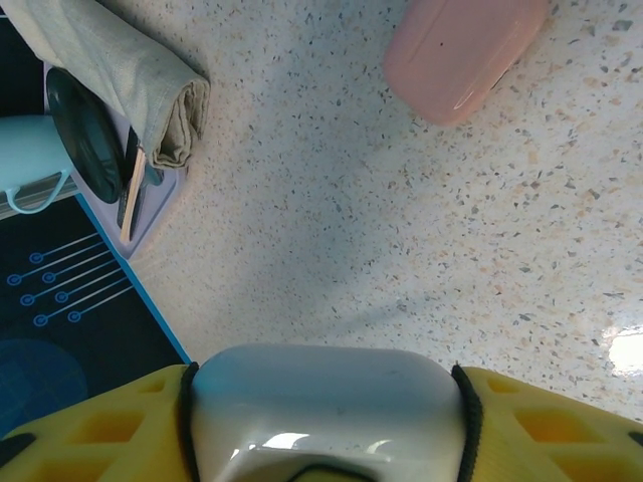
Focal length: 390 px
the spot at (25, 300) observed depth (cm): 58.7
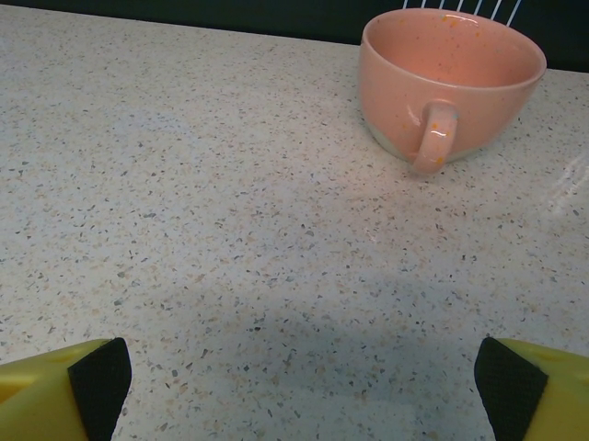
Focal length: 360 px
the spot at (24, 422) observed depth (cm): 6.0
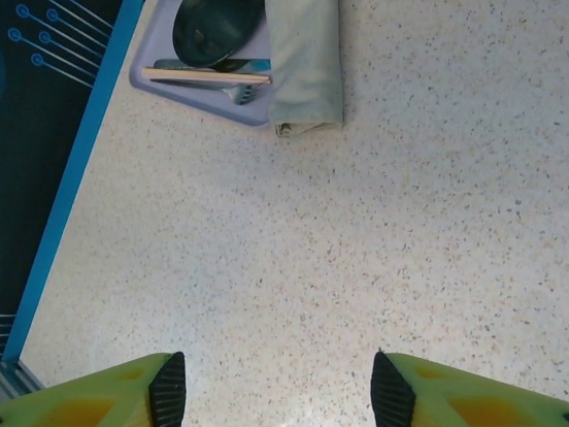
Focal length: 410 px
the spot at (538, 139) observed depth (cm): 33.8
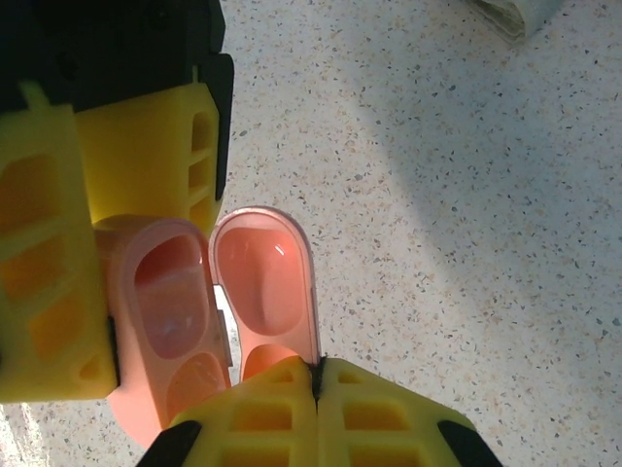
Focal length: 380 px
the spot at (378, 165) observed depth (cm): 24.6
